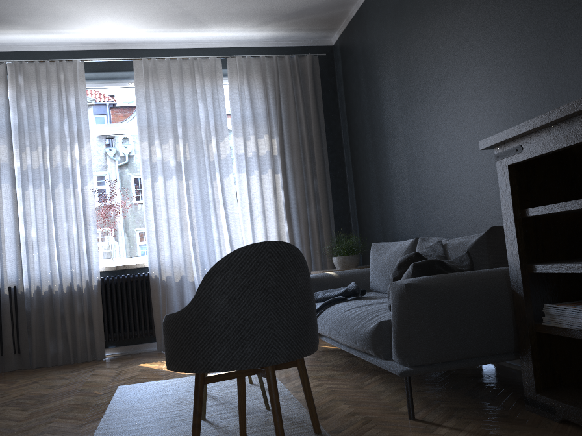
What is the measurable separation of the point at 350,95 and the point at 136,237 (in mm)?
2550

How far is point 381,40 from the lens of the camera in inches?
188

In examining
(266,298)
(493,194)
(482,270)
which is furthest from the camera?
(493,194)

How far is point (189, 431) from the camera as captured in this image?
2.62 m

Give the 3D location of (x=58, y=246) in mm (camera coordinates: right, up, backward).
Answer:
(-2088, -259, -5204)

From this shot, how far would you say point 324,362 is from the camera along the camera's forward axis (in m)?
3.99

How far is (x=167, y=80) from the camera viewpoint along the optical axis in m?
5.57

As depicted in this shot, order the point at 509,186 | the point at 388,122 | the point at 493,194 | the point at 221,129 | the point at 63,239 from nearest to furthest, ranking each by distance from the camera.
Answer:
the point at 509,186 → the point at 493,194 → the point at 388,122 → the point at 63,239 → the point at 221,129

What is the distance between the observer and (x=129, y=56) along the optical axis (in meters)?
5.70

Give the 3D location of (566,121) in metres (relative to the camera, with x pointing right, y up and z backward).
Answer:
(0.98, 0.34, -2.03)

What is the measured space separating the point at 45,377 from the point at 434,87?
3.69 m

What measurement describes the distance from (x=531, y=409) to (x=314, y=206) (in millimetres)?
3510

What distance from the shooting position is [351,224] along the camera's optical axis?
19.6 ft

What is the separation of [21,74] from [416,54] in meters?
3.57

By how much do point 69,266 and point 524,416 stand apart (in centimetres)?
418

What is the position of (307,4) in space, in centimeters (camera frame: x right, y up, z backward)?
(15, 192, -519)

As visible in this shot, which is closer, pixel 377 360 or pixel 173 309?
pixel 377 360

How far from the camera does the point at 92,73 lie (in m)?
5.64

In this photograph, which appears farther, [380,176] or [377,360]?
[380,176]

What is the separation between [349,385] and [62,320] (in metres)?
3.09

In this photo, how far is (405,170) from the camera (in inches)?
178

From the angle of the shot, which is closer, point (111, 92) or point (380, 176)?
point (380, 176)

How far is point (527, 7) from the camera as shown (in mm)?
2867
